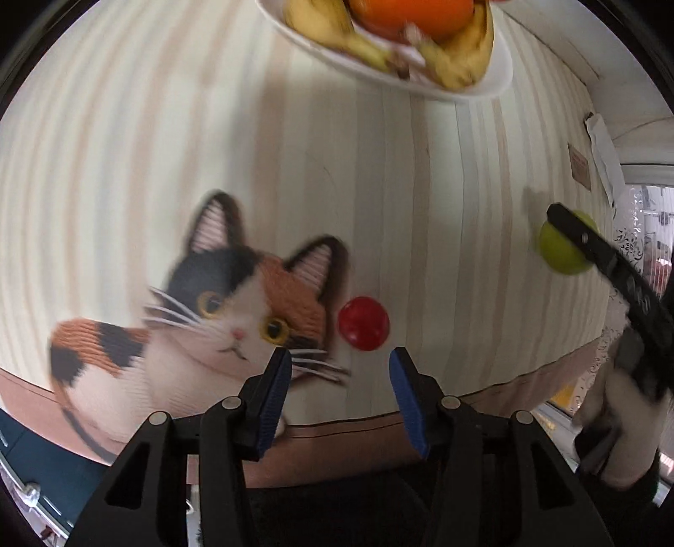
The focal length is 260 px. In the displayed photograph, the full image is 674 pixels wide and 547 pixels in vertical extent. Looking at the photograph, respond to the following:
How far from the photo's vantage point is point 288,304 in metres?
0.148

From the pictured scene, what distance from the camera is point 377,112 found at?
0.136 m

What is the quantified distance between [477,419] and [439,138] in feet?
0.551

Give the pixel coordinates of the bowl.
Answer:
(497,72)

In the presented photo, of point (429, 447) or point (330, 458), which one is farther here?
point (330, 458)

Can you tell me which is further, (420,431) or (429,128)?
(429,128)

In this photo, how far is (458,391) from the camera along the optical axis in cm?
19.9

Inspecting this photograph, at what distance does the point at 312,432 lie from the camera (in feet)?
0.561

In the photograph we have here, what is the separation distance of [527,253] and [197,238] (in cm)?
26.0

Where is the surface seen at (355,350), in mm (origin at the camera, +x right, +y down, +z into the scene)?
(12, 43, 164)

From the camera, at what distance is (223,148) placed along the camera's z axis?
0.399 feet

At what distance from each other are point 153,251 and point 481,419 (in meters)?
0.177

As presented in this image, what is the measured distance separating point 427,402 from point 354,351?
89 millimetres

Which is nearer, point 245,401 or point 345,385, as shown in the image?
point 245,401

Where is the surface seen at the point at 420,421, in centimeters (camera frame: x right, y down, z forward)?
(2.6, 4.3, 7.1)

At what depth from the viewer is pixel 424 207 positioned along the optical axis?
156 mm

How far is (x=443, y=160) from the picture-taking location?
15.3 cm

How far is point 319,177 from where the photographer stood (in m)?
0.138

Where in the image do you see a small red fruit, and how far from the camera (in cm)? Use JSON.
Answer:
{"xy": [364, 323], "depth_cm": 14.7}
